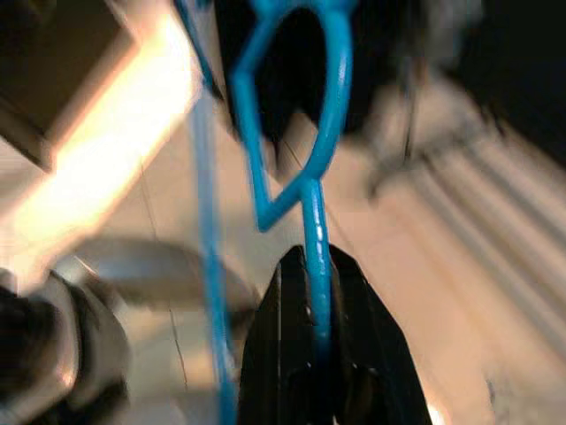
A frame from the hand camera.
Prompt: which of the point at 63,334 and the point at 286,335 does the camera see from farther away
Response: point at 63,334

Prompt: The point at 368,296 is less than 40 millimetres from camera, true?
Response: Nope.

Prompt: depth of the point at 313,258
Give it in millimeters. Leave out the unit.
Response: 84

Prompt: Report the depth value at the point at 499,383. Give it in millimeters. Leave out the unit.
Response: 785

